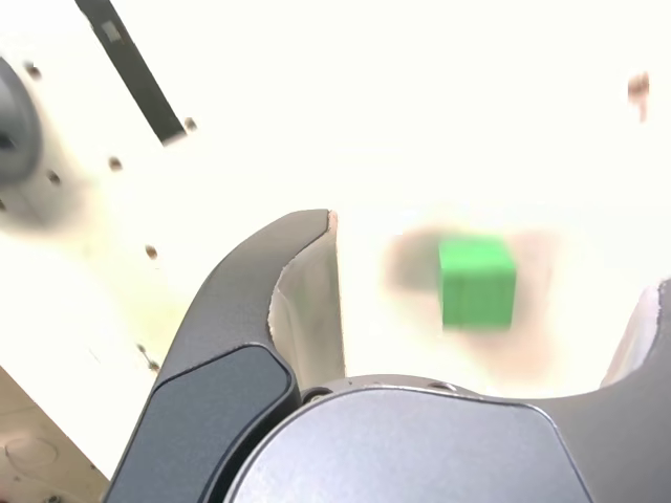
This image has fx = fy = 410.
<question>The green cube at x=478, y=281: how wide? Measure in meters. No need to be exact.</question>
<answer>0.04 meters</answer>
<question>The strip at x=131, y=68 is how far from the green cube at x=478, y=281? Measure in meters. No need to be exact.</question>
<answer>0.24 meters</answer>
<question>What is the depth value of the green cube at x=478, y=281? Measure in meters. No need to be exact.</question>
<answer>0.23 meters</answer>
